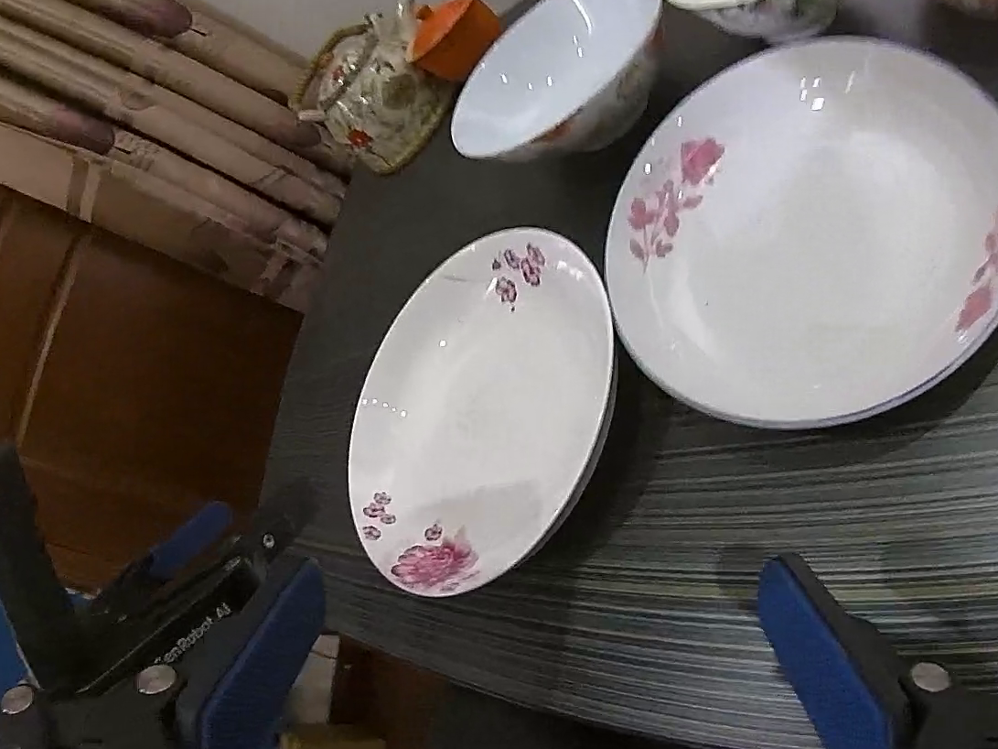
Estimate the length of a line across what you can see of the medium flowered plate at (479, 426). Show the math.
Actual size ≈ 18.1 cm
Opposite edges: (415, 592), (552, 233)
Apparent size = √((552 - 415)² + (592 - 233)²) = 384 px
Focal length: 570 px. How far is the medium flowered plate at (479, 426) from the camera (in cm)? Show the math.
Depth = focal length · actual size / apparent size = 570 · 18.1 / 384 = 26.9 cm
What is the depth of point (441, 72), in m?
0.423
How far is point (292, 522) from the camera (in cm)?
21.0
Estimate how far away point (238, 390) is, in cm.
94.3
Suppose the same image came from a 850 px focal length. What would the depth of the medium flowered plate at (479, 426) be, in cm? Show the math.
Depth = focal length · actual size / apparent size = 850 · 18.1 / 384 = 40.1 cm
